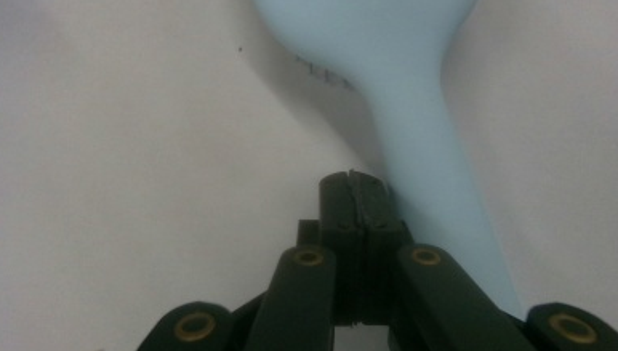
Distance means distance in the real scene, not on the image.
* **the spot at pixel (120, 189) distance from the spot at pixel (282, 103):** 7.1 cm.
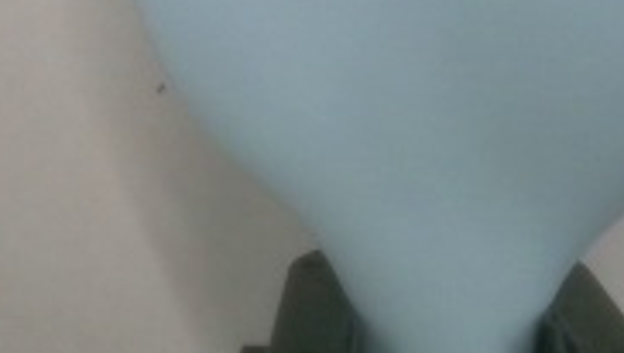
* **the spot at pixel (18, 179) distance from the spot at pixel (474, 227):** 10.1 cm.
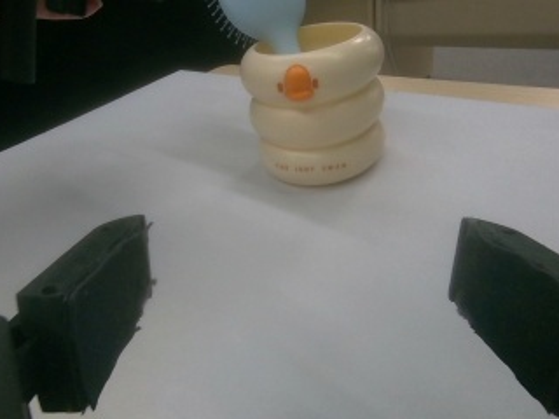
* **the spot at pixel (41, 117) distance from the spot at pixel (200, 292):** 51.3 cm.
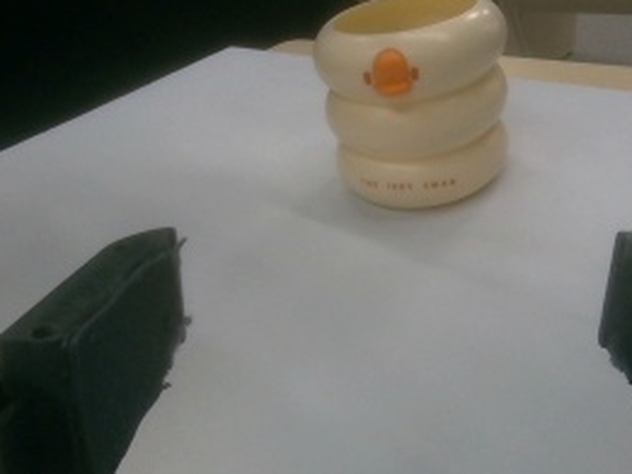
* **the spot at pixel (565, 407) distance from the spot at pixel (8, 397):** 17.9 cm.
